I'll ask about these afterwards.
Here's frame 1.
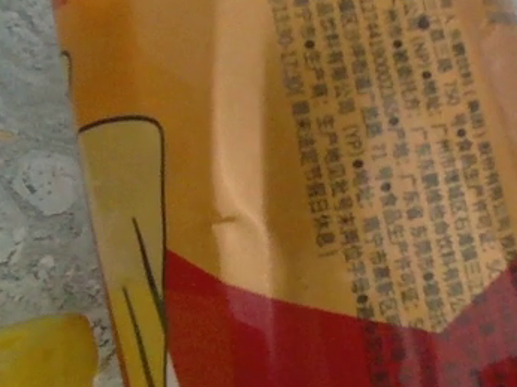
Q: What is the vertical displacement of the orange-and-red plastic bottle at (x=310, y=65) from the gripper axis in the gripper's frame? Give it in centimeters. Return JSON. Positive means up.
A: {"up_cm": 5.4}
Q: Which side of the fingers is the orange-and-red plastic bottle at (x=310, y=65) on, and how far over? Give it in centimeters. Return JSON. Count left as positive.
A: {"left_cm": 0.4}
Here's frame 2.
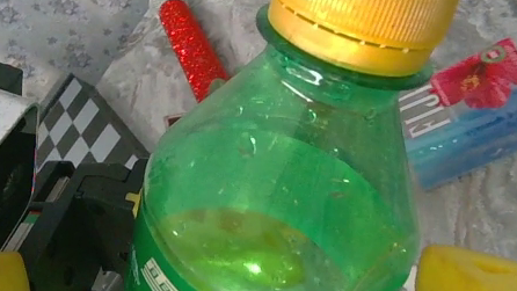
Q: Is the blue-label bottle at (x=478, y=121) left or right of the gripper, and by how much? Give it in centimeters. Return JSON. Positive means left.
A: {"left_cm": -14.4}
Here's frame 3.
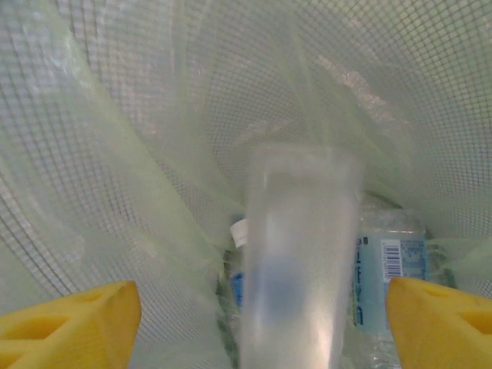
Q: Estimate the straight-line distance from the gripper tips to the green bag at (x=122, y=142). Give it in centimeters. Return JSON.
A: {"answer_cm": 8.4}
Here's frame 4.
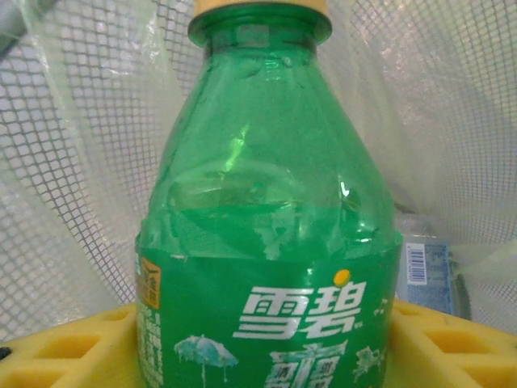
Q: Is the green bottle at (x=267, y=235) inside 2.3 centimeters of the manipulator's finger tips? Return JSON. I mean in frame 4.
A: {"answer": false}
